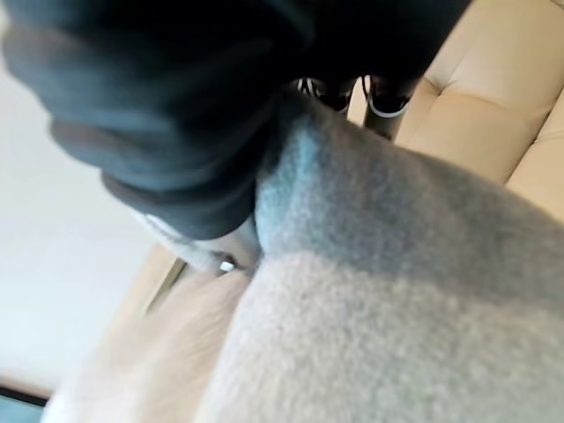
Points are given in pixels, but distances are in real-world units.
**how far is it the spot at (x=258, y=374) to the spot at (x=423, y=347)
No need to be exact.**
0.04 meters

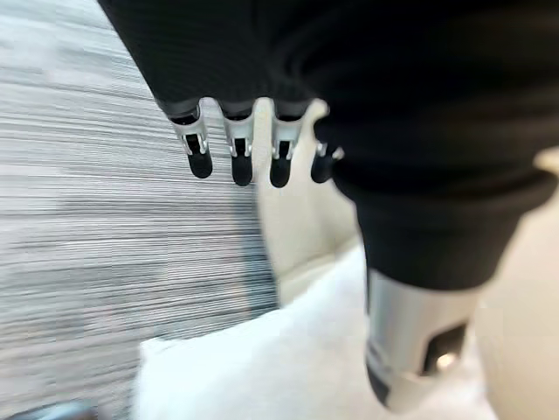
**how far is it the spot at (x=169, y=36) to the spot at (x=397, y=307)
No need to be exact.**
0.09 meters

